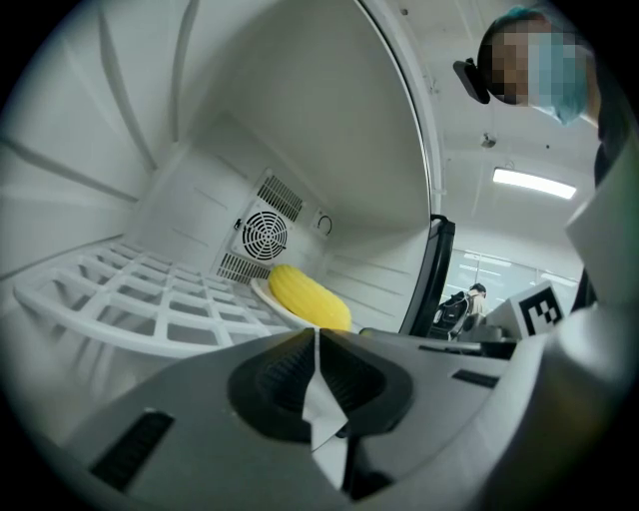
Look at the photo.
Point column 331, row 369 or point column 389, row 148, farther from camera?
Answer: Point column 389, row 148.
How distant is point column 453, row 216 from point column 331, row 369?
Answer: 348.7 centimetres.
Say which is nearer to the lens: point column 453, row 216 or point column 249, row 330.
Answer: Point column 249, row 330.
